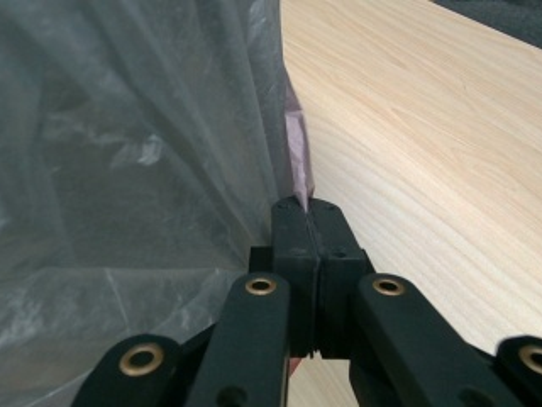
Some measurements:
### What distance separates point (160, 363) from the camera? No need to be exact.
The depth is 6 cm.

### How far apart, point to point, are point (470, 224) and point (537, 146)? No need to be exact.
I get 11 cm.

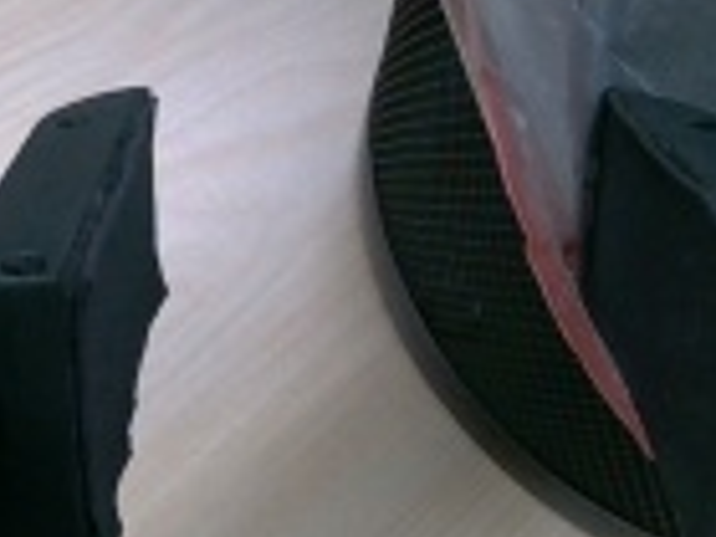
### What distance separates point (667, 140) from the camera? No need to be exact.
The depth is 10 cm.

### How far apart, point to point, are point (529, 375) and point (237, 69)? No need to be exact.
I get 11 cm.

